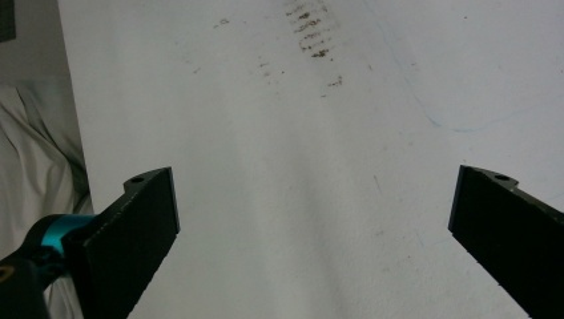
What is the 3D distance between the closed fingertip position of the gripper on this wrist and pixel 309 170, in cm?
13.5

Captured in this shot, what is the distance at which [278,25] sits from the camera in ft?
0.931

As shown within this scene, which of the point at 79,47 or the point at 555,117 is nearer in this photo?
the point at 555,117

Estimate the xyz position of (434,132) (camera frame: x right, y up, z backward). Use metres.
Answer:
(0.131, 0.023, -0.247)

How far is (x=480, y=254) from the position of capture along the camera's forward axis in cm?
8.6

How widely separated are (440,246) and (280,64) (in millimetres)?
208

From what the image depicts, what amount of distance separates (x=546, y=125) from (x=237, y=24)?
0.953ft

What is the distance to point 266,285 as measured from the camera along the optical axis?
0.227m

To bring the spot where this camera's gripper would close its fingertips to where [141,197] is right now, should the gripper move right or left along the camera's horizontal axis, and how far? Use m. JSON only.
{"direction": "left", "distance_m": 0.047}

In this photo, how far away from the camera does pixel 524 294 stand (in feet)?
0.237

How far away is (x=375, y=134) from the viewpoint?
0.250 metres

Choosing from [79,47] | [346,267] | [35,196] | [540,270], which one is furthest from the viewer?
[35,196]

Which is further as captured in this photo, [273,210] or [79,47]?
[79,47]

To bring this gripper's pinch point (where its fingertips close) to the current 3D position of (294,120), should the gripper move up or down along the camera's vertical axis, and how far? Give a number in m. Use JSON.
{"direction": "up", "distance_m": 0.041}

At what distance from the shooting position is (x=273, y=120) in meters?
0.260

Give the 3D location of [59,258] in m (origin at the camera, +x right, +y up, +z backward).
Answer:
(-0.048, -0.021, -0.061)

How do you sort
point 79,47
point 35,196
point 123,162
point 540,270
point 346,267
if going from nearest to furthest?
1. point 540,270
2. point 346,267
3. point 123,162
4. point 79,47
5. point 35,196

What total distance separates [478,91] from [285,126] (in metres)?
0.173

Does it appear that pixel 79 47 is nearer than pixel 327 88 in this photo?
No

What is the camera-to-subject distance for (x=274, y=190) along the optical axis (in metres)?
0.244

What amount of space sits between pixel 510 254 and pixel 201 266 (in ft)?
0.691

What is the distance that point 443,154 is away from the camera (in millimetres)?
242

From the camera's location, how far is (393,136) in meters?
0.248

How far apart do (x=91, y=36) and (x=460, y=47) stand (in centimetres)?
36.5

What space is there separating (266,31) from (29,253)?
10.57 inches

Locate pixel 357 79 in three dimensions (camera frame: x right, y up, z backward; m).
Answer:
(0.069, 0.073, -0.264)

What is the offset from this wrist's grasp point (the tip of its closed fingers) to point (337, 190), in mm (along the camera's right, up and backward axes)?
(37, -20, -128)
